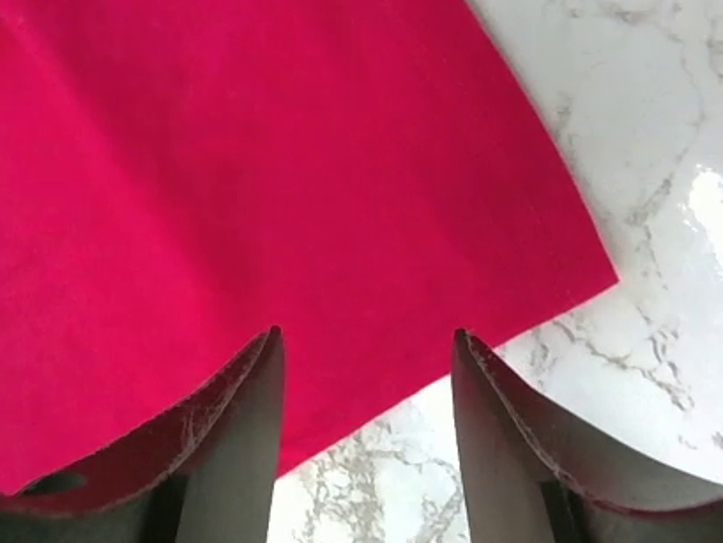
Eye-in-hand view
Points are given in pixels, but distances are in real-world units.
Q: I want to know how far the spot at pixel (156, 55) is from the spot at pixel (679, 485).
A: 21.2 centimetres
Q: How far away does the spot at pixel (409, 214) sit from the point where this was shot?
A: 21.2 centimetres
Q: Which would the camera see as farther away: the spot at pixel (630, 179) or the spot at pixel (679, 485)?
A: the spot at pixel (630, 179)
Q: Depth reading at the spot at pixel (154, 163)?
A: 23.8 centimetres
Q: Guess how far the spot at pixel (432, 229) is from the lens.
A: 21.0 centimetres
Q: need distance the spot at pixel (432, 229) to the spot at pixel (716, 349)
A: 8.7 centimetres
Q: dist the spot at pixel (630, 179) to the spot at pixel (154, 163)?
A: 15.4 centimetres
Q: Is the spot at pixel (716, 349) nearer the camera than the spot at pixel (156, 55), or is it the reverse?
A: the spot at pixel (716, 349)
